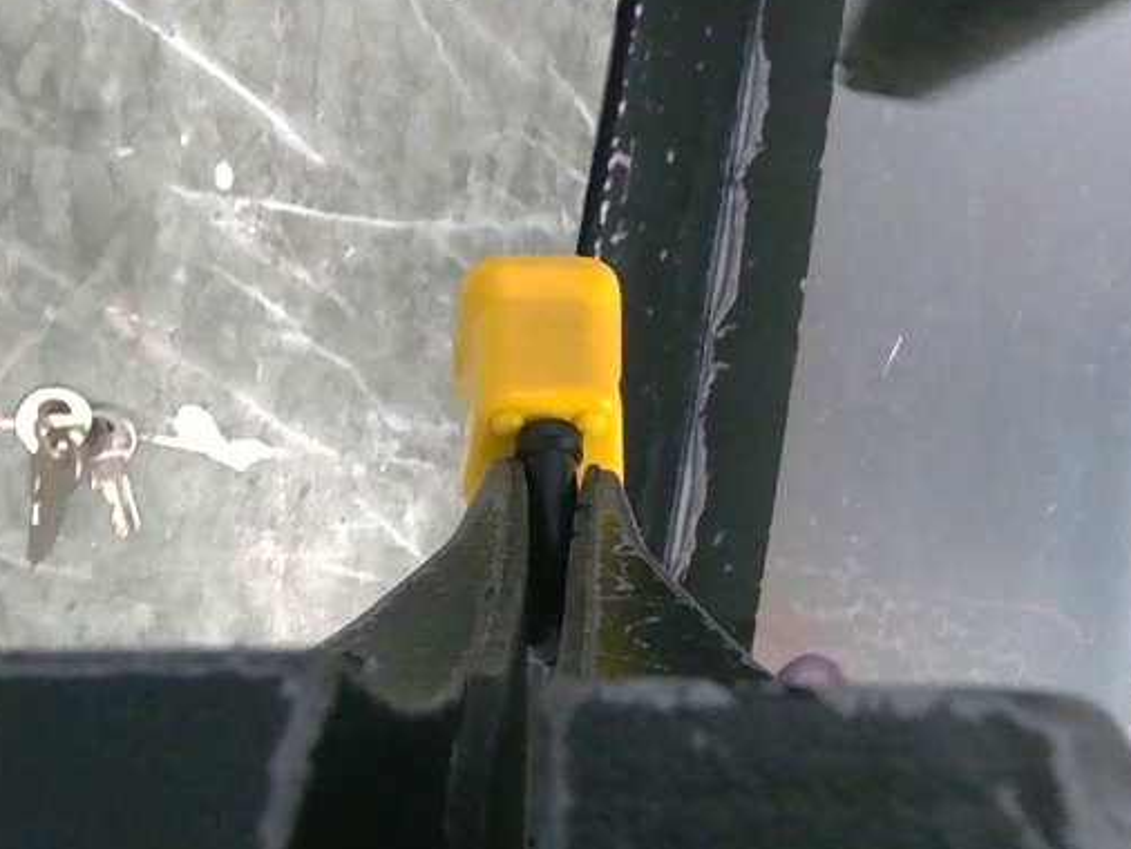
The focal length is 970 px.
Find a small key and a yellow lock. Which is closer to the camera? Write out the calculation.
Small key: pixel (112, 432), depth ≈ 28.7 cm
Yellow lock: pixel (542, 302), depth ≈ 15.7 cm
Comparison: 15.7 < 28.7
Answer: yellow lock
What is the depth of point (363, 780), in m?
0.041
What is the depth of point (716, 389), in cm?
41.9
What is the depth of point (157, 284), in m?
0.294
